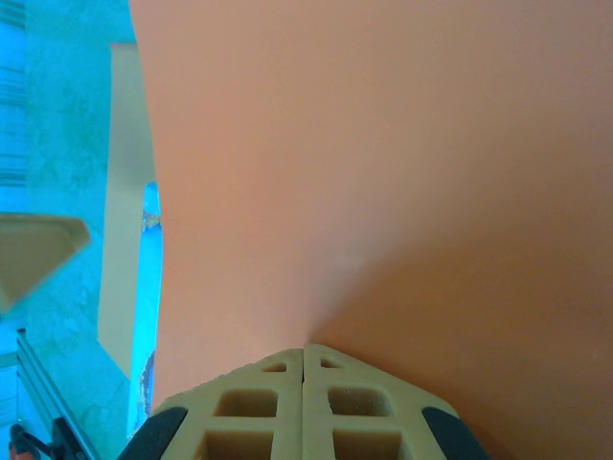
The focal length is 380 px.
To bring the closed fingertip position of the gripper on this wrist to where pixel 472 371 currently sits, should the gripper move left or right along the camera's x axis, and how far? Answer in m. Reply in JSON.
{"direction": "right", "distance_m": 0.031}

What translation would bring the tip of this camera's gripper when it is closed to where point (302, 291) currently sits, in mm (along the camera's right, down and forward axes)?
(-1, -18, 1)

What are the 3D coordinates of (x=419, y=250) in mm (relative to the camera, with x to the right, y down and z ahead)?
(23, 5, 77)

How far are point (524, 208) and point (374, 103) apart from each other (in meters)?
0.037

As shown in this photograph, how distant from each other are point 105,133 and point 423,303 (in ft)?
1.120

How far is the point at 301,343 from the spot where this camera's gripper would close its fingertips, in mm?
5

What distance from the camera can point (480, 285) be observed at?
0.070 metres

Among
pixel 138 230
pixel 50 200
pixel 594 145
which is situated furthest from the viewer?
pixel 50 200

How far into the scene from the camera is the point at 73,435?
44.5 cm

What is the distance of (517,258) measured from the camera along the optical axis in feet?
0.216

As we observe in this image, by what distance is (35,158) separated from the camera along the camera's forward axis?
0.485 m

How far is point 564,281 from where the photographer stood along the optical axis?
0.203ft

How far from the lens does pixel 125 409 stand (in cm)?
33.9

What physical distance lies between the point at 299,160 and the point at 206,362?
0.243 feet

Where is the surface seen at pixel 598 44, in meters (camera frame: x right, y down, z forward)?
(0.048, -0.030, 0.061)

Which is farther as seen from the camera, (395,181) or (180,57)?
(180,57)

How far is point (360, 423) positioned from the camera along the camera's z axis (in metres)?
0.060

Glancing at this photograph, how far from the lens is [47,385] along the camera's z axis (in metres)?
0.511

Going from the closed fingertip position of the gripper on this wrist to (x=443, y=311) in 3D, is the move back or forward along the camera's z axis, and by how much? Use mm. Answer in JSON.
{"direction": "back", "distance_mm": 20}

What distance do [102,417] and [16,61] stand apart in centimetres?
47.5

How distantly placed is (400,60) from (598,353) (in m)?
0.064

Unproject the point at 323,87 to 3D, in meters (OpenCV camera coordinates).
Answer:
(0.004, -0.033, 0.088)

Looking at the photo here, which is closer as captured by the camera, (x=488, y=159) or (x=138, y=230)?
(x=488, y=159)

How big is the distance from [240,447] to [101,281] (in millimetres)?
352

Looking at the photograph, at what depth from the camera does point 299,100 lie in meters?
0.093

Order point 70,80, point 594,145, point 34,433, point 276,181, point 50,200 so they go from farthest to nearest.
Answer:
point 34,433
point 50,200
point 70,80
point 276,181
point 594,145

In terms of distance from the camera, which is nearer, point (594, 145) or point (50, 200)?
point (594, 145)
